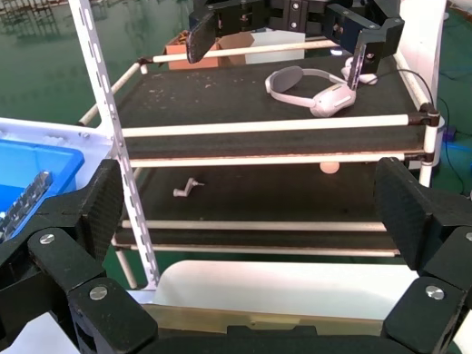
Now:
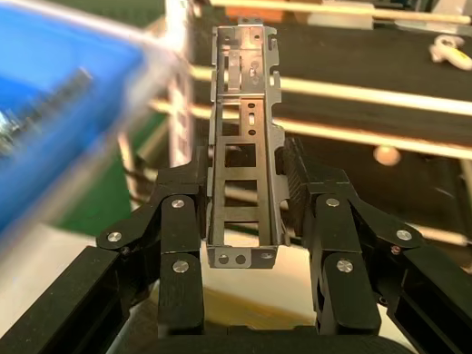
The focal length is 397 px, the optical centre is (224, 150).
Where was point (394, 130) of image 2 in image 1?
[316, 149]
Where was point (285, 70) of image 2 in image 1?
[220, 113]
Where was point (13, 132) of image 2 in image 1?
[11, 228]
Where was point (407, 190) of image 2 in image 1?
[349, 191]
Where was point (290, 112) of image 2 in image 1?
[231, 149]
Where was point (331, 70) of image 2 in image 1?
[261, 105]
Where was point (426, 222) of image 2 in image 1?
[363, 218]
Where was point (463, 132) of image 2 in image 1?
[368, 141]
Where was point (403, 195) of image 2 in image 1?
[346, 197]
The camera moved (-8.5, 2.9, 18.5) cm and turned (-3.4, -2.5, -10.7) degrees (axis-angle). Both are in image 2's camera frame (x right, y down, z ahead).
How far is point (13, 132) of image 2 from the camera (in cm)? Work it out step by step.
In image 1: (11, 228)
Lens distortion: small
Corrected for the turn = (11, 228) rotated by (3.4, 2.5, 10.7) degrees = (26, 164)
Parallax in y = 164 − 132 = 32 px
Pixels from centre = 164 − 150 = 14 px
Depth = (focal length × move down − pixels from centre × move ahead) ÷ parallax = (397 × 2.9 − 14 × 18.5) ÷ 32 = (1151.3 − 259) ÷ 32 = 892.3 ÷ 32 = 27.9 cm
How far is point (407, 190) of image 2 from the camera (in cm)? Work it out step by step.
In image 1: (349, 191)
Lens distortion: small
Corrected for the turn = (349, 191) rotated by (3.4, 2.5, 10.7) degrees = (360, 192)
Parallax in x = 360 − 407 = -47 px
Pixels from centre = 360 − 224 = 136 px
Depth = (focal length × move right − pixels from centre × move ahead) ÷ parallax = (397 × (-8.5) − 136 × 18.5) ÷ (-47) = (-3374.5 − 2516) ÷ (-47) = -5890.5 ÷ (-47) = 125.3 cm
